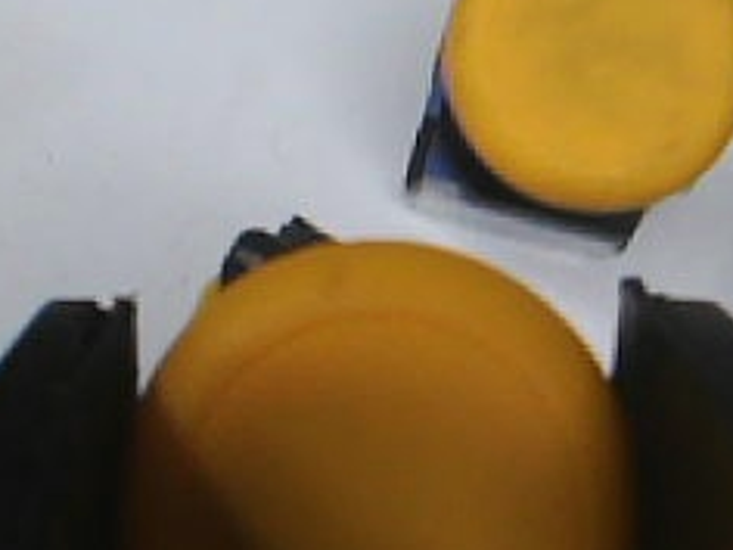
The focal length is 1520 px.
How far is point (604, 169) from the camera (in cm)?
18.3
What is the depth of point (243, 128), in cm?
25.9
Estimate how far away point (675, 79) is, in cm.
18.5
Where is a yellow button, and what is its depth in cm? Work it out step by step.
Pixel: (383, 501)
Opposite edges: (128, 518), (632, 518)
Size in the image = 632 - 128 = 504 px
Physical size ≈ 3.7 cm
Distance = focal length × physical size / size in the image = 1520 × 3.7 / 504 = 11.2 cm
